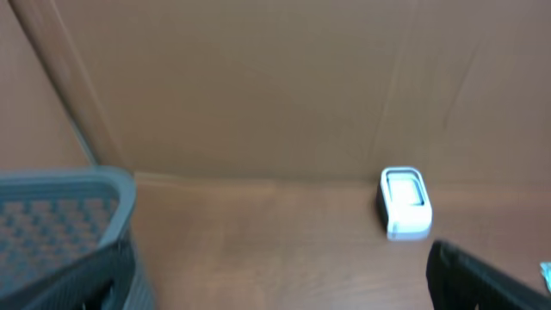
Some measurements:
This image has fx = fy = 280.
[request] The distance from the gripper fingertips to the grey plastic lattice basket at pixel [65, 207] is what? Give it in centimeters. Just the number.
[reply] 39.6
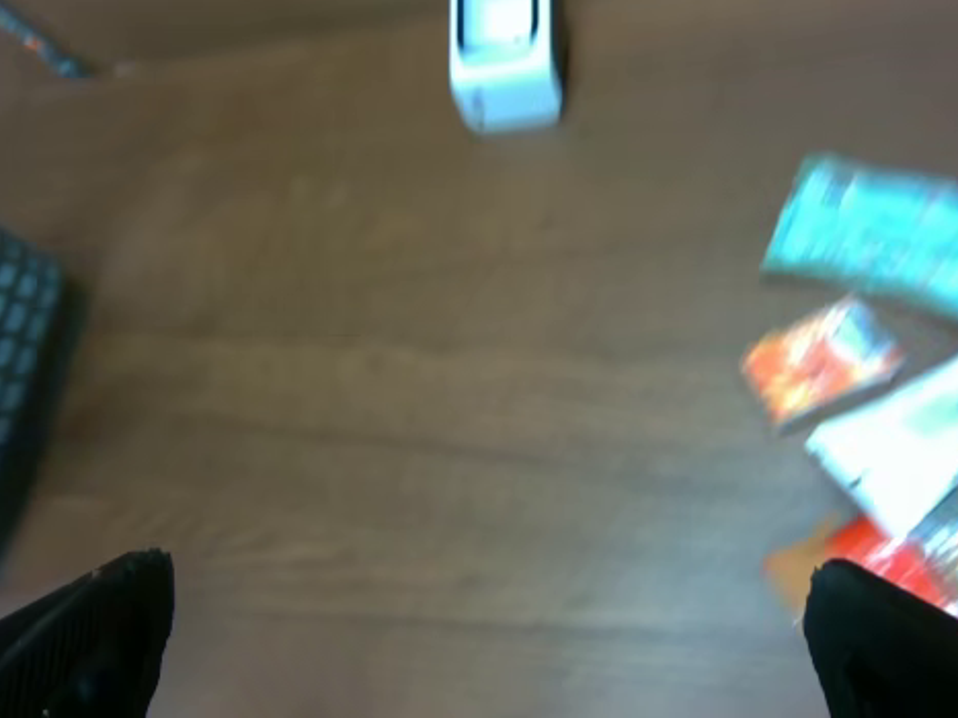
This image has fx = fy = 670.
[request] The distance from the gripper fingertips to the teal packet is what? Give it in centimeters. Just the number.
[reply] 42.0
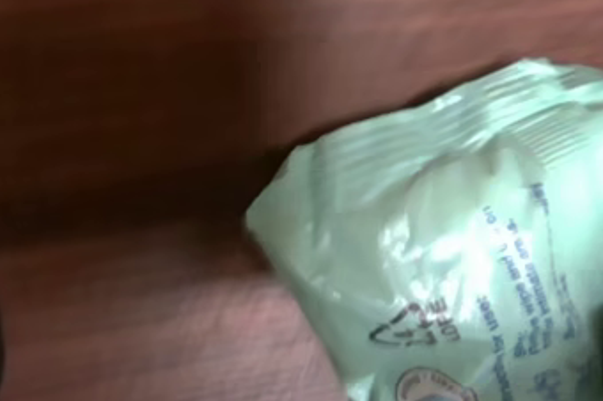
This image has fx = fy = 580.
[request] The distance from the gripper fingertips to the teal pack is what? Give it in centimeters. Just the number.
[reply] 4.4
